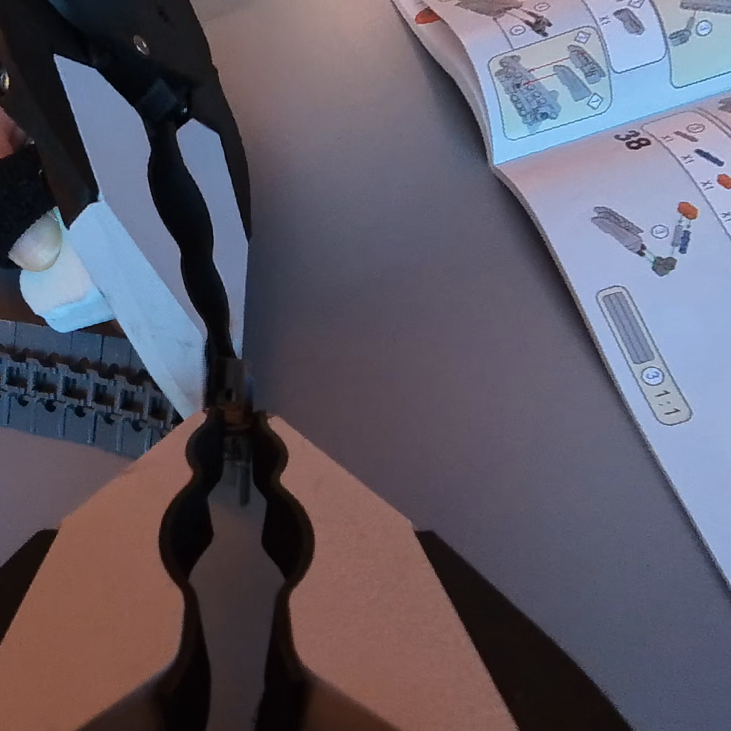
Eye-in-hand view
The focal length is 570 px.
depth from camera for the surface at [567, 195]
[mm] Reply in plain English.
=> From the lens, the surface at [567, 195] is about 226 millimetres away.
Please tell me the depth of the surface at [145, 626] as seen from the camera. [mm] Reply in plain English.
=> In camera coordinates, the surface at [145, 626] has a depth of 68 millimetres.
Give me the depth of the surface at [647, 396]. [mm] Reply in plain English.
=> In camera coordinates, the surface at [647, 396] has a depth of 193 millimetres.
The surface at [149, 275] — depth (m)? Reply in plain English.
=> The surface at [149, 275] has a depth from the camera of 0.150 metres.
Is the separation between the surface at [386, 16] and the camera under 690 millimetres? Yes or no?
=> yes
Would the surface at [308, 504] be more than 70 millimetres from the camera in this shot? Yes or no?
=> yes
